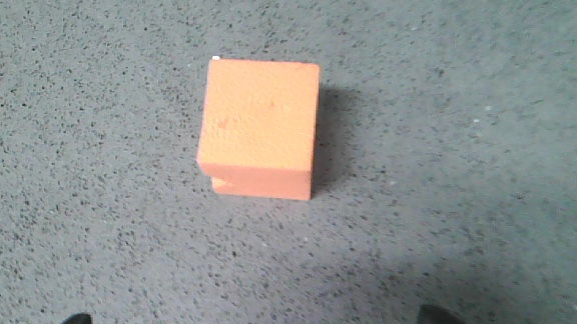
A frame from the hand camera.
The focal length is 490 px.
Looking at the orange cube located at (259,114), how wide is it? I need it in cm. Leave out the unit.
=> 5.8
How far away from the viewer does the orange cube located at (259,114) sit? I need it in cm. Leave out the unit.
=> 25.7
